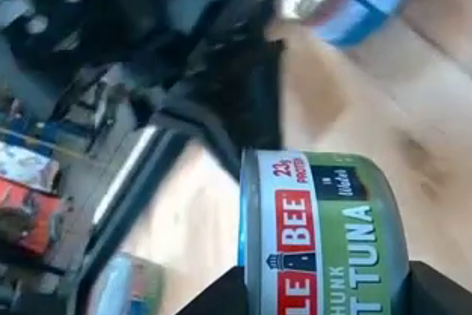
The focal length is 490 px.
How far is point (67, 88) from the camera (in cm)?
18.8
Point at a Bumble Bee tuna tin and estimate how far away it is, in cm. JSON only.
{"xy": [324, 305], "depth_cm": 9.0}
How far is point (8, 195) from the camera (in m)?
4.123
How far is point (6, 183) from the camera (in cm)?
413.3
